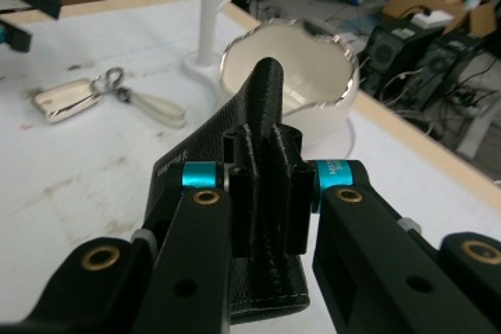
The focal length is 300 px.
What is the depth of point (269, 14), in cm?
214.8
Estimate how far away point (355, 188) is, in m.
0.078
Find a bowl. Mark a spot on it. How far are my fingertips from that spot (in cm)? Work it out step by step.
Where the fingertips would meet: at (258, 184), depth ≈ 11.2 cm
Bowl: at (302, 63), depth ≈ 31.4 cm
Forward = object depth − fingertip depth = 31.4 − 11.2 = 20.2 cm
Right of the fingertips ≈ 6.2 cm
Down from the fingertips ≈ -11.4 cm
Distance = √(forward² + right² + down²) = √(20.2² + 6.2² + (-11.4)²) = 24.0 cm
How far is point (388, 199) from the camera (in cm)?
31.1
